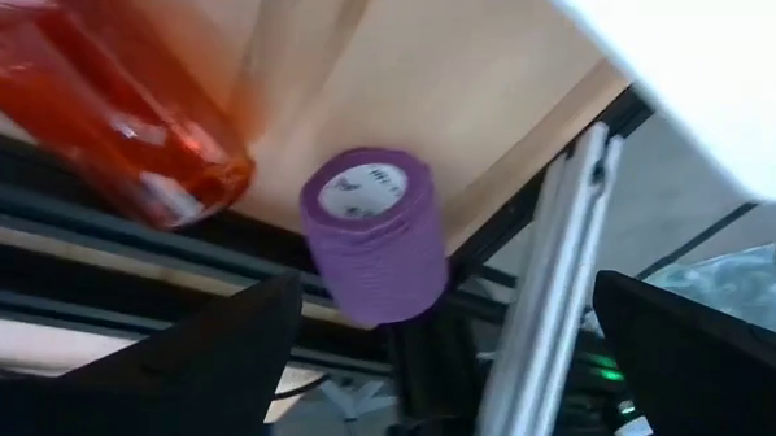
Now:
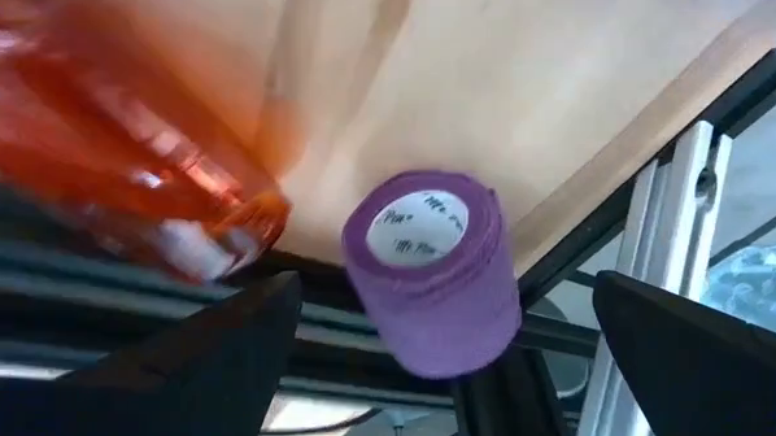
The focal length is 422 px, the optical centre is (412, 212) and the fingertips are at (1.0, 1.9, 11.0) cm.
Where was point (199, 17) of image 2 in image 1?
[191, 0]
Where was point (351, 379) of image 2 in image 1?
[309, 342]
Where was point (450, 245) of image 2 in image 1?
[389, 204]
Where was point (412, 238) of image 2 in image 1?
[358, 205]
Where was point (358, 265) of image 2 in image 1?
[310, 215]
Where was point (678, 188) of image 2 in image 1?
[575, 178]
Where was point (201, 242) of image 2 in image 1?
[174, 192]
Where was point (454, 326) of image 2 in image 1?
[390, 271]
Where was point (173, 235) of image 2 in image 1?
[149, 184]
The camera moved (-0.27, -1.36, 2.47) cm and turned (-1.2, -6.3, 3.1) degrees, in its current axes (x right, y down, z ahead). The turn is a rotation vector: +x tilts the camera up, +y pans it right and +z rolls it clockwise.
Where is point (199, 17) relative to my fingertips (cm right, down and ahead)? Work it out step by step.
Match in image 1: (191, 0)
Lens distortion: small
Without the rotation = (191, 0) rotated by (1.2, 6.3, -3.1) degrees = (235, 11)
Disparity in x = 235 - 199 = 36 px
Pixels from centre = 235 - 412 = -177 px
Depth = (focal length * move right - pixels from centre * move ahead) / disparity = (422 * (-0.27) - (-177) * 2.47) / 36 = (-113.94 - (-437.19)) / 36 = 323.25 / 36 = 9.0 cm
Right of the camera = (x - centre x) * depth / focal length = (199 - 412) * 9.0 / 422 = -4.5 cm
Down from the camera = (y - centre y) * depth / focal length = (17 - 212) * 9.0 / 422 = -4.2 cm
Offset = (right, down, depth) - fingertips = (-4.5, -4.2, 9.0) - (1.0, 1.9, 11.0) = (-5.5, -6.1, -2.0) cm
Is that point where the fingertips would close? no
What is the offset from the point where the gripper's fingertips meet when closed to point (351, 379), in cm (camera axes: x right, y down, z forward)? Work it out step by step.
Match in image 1: (309, 342)
Lens distortion: small
Without the rotation = (309, 342) rotated by (1.2, 6.3, -3.1) degrees = (364, 334)
Disparity in y = 334 - 379 = -45 px
Pixels from centre = 334 - 212 = 122 px
Depth = (focal length * move down - pixels from centre * move ahead) / disparity = (422 * (-1.36) - 122 * 2.47) / (-45) = (-573.92 - 301.34) / (-45) = -875.26 / (-45) = 19.5 cm
Right of the camera = (x - centre x) * depth / focal length = (351 - 412) * 19.5 / 422 = -2.8 cm
Down from the camera = (y - centre y) * depth / focal length = (379 - 212) * 19.5 / 422 = 7.7 cm
Offset = (right, down, depth) - fingertips = (-2.8, 7.7, 19.5) - (1.0, 1.9, 11.0) = (-3.8, 5.8, 8.5) cm
Is that point where the fingertips would close? no
